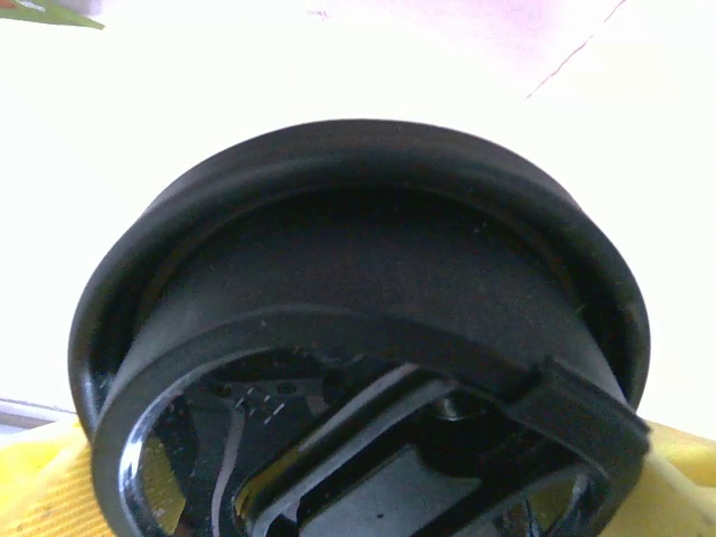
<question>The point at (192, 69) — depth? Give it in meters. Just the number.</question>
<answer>0.172</answer>
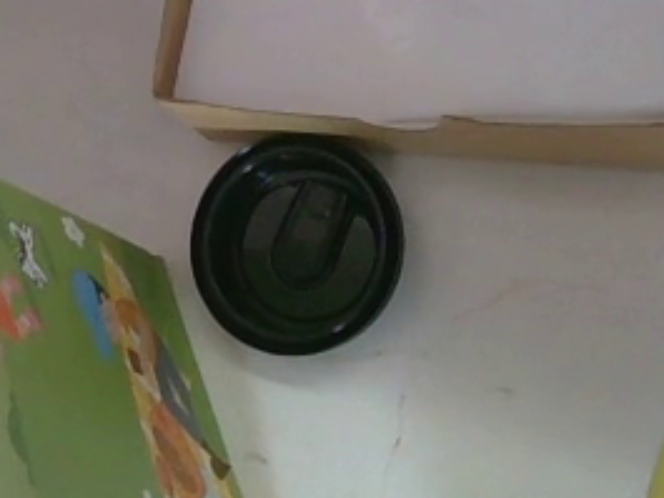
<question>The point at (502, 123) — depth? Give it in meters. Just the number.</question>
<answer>0.363</answer>
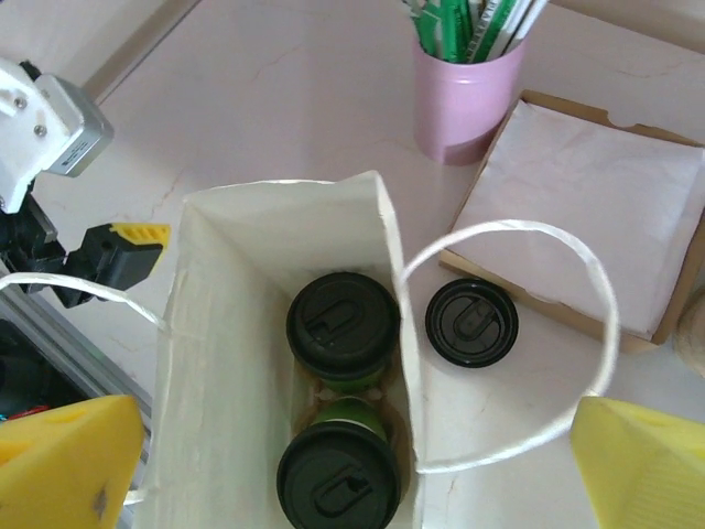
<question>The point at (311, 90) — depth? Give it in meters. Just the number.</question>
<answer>0.586</answer>
